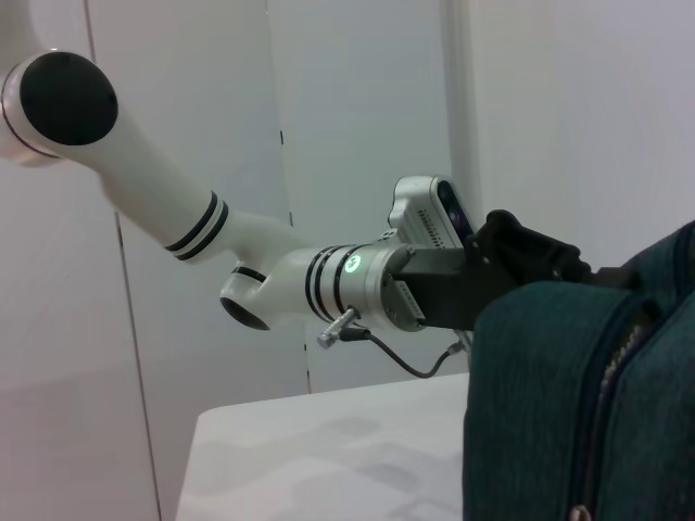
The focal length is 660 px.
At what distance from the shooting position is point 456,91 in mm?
1314

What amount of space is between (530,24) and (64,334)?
124.7 cm

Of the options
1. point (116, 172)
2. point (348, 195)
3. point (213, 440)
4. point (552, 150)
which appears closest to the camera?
point (116, 172)

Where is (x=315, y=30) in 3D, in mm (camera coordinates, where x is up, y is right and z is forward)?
(491, -83, 1401)

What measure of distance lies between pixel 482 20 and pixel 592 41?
0.338m

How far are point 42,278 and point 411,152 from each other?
91.5 centimetres

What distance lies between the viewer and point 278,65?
4.729ft

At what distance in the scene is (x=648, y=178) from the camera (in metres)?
0.772

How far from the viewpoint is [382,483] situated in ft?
1.761

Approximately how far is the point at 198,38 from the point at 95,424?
95.1cm

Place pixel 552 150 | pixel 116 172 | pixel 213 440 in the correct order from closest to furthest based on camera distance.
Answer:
pixel 116 172 → pixel 213 440 → pixel 552 150

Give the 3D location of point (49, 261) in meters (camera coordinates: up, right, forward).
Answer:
(0.004, -0.720, 1.564)

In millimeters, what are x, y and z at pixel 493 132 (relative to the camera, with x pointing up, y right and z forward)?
(228, 243, 1158)

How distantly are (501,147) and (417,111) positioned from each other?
29.8 cm

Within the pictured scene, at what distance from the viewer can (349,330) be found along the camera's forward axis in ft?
1.360

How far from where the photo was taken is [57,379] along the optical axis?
160.0 centimetres

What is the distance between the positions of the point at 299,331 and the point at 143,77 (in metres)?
0.683

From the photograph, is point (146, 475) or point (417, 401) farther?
point (146, 475)

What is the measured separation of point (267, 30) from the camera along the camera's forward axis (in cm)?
146.1

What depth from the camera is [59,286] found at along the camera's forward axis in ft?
5.163

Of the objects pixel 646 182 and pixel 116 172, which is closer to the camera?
pixel 116 172

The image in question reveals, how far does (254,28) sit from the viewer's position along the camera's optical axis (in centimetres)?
145.5
